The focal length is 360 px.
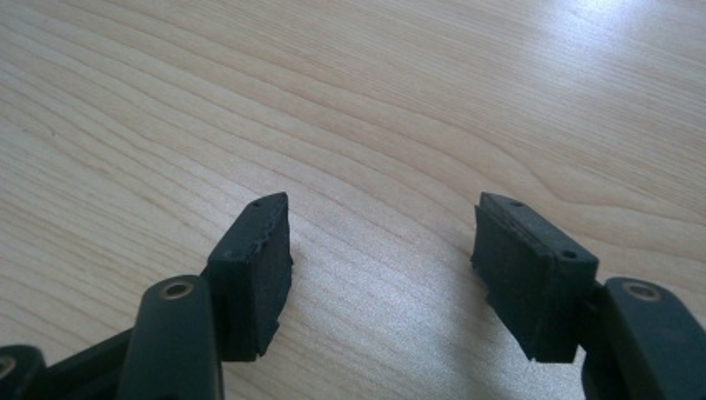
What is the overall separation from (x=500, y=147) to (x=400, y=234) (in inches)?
2.05

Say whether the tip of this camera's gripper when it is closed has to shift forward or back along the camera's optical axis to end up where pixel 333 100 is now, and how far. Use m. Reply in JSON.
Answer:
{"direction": "forward", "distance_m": 0.032}

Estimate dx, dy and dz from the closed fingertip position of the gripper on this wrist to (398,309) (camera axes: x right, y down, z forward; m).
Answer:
(0.005, 0.025, -0.008)

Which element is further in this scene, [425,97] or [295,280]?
[425,97]

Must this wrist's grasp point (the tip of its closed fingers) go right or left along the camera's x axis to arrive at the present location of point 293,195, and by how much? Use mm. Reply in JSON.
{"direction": "left", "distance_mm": 29}

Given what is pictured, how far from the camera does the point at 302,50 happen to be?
160 mm

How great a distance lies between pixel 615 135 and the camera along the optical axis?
13.5cm

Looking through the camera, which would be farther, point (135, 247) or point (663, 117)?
point (663, 117)

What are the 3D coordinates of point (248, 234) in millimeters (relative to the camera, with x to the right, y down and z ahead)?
(-21, 7, 73)

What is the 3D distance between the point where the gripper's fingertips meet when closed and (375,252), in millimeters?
10

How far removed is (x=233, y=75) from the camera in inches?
6.00

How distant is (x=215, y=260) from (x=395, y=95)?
106 millimetres

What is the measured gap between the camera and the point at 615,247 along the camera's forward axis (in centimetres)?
11.3

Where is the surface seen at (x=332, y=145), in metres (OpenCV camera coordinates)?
(-0.007, -0.020, 0.134)

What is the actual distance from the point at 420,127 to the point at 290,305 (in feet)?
0.262

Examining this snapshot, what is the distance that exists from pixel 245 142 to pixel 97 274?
63 mm

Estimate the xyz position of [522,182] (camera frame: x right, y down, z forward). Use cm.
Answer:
(5.9, -0.6, 12.5)

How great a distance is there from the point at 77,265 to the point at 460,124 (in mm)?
138

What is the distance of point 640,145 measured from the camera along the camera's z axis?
132 millimetres

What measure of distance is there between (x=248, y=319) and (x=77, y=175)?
104 mm

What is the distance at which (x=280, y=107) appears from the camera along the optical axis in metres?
0.143

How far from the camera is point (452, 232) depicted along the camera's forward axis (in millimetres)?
116

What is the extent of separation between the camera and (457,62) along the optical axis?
156mm

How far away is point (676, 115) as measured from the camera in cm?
13.9

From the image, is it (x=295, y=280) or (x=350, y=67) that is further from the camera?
(x=350, y=67)
